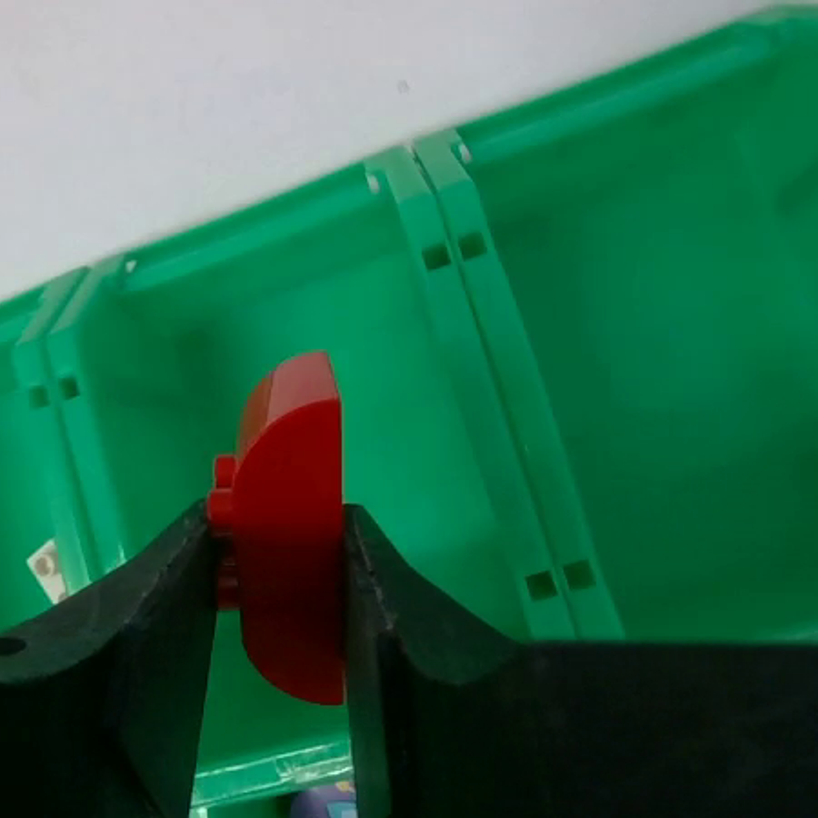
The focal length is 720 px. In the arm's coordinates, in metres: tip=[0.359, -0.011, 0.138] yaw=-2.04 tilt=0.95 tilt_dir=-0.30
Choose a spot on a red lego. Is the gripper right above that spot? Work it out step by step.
Red lego: pixel (291, 528)
Going straight down, the gripper lands at: (279, 521)
Error right in the picture ≈ 0.008 m
Error up in the picture ≈ 0.000 m
Picture right, in the arm's axes = (cos(yaw), sin(yaw)) = (cos(-2.04), sin(-2.04)) = (-0.452, -0.892)
Picture up, in the arm's axes = (-sin(yaw), cos(yaw)) = (0.892, -0.452)
Move = error right · picture right + error up · picture up = 0.008 · (-0.452, -0.892) + 0.000 · (0.892, -0.452) = (-0.004, -0.007) m
Goal = tip + move = (0.359, -0.011) + (-0.004, -0.007) = (0.355, -0.018) m
Length of the move = √((-0.004)² + (-0.007)²) = 0.008 m
Lined up (within 0.02 m)? 0.008 < 0.02, so yes
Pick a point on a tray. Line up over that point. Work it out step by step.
Tray: pixel (473, 273)
Going straight down, the gripper lands at: (279, 521)
Error right in the picture ≈ 0.039 m
Error up in the picture ≈ 0.061 m
Picture right, in the arm's axes = (cos(yaw), sin(yaw)) = (cos(-2.04), sin(-2.04)) = (-0.452, -0.892)
Picture up, in the arm's axes = (-sin(yaw), cos(yaw)) = (0.892, -0.452)
Move = error right · picture right + error up · picture up = 0.039 · (-0.452, -0.892) + 0.061 · (0.892, -0.452) = (0.037, -0.062) m
Goal = tip + move = (0.359, -0.011) + (0.037, -0.062) = (0.396, -0.073) m
Length of the move = √(0.037² + (-0.062)²) = 0.072 m
Lined up to begin with (within 0.02 m)? 0.072 ≥ 0.02, so no
